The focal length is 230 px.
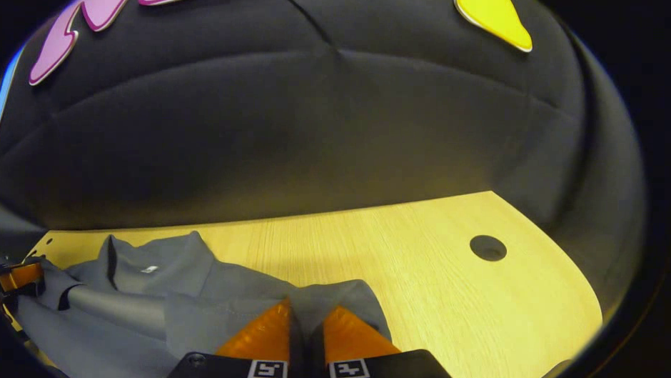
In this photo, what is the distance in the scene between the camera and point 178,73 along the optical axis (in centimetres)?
14.1

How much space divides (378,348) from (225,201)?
0.250m

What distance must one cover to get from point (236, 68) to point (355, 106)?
0.118 m

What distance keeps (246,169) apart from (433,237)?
23.6 cm

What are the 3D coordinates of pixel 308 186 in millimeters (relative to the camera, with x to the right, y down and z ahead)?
(-33, -4, 272)

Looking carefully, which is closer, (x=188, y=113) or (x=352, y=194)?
(x=188, y=113)

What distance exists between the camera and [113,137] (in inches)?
6.00

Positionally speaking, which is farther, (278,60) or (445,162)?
(445,162)

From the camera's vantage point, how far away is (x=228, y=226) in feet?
0.918

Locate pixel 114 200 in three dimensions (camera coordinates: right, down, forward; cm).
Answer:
(-30.8, 1.3, 20.8)

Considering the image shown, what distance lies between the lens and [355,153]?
0.828 feet

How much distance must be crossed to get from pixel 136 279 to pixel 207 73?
0.837 ft

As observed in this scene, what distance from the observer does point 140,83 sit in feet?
0.428

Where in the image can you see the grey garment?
(142, 294)

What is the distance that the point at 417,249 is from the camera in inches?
9.32

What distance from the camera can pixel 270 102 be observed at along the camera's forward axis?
190 millimetres

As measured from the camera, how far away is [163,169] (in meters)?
0.204

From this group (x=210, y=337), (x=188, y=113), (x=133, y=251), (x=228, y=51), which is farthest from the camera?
(x=133, y=251)
